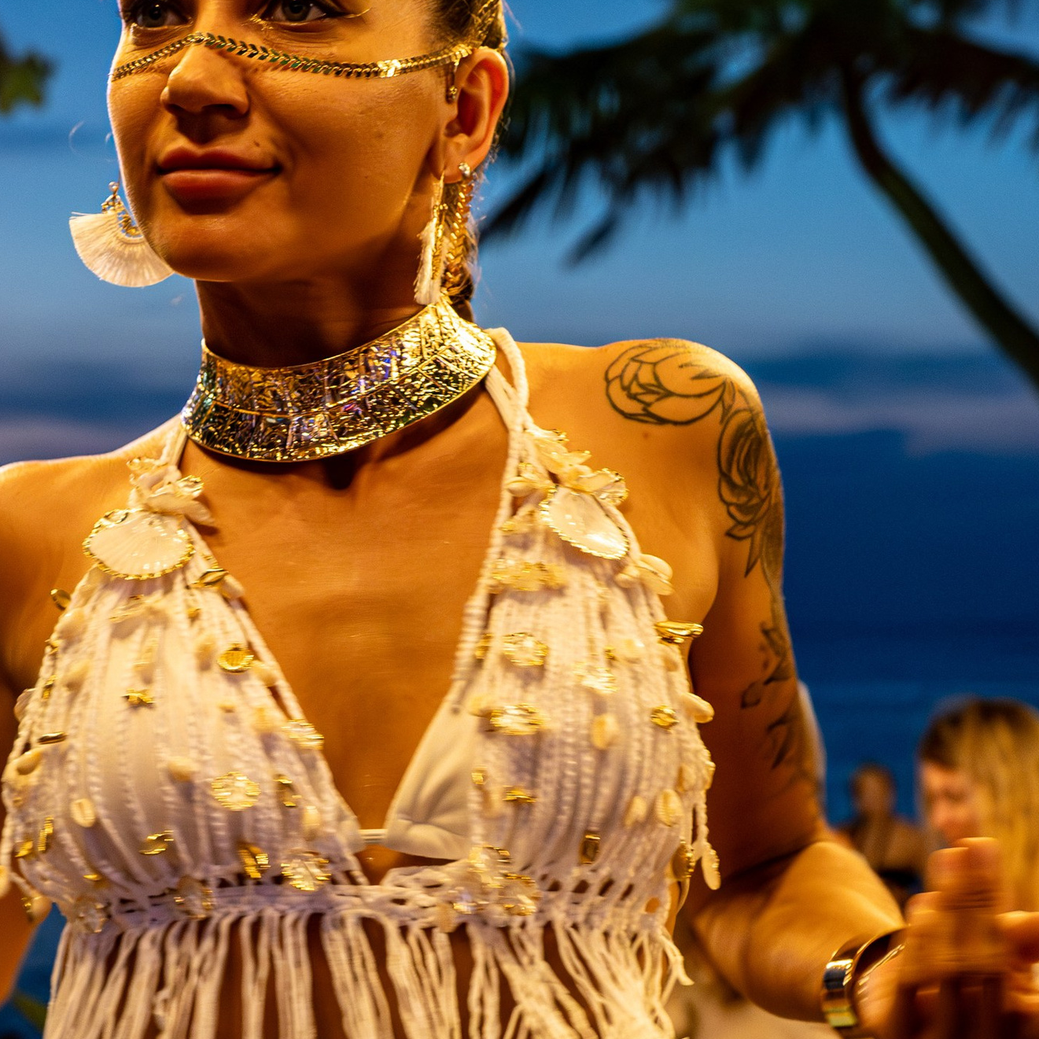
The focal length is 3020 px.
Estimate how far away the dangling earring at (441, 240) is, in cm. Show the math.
Endpoints: (463, 172), (453, 298)
True span: about 5.5 cm
Span in the image = sqrt((463 - 453)^2 + (298 - 172)^2) = 126 px
Depth = focal length * true span / span in the image = 3020 * 5.5 / 126 = 131.8 cm
